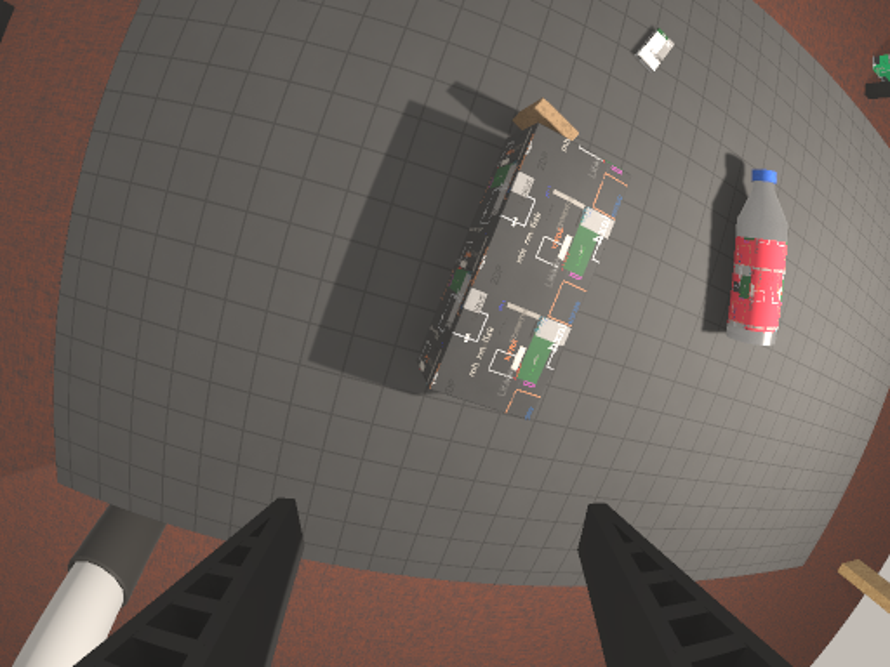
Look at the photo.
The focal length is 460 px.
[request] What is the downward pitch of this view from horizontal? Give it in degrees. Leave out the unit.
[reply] 72
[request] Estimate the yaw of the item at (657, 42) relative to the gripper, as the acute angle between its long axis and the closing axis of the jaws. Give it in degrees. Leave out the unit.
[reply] 53
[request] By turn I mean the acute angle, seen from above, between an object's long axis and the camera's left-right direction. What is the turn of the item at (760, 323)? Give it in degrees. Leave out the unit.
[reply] 89
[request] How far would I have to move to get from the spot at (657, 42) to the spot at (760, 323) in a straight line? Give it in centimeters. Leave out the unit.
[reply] 32.1
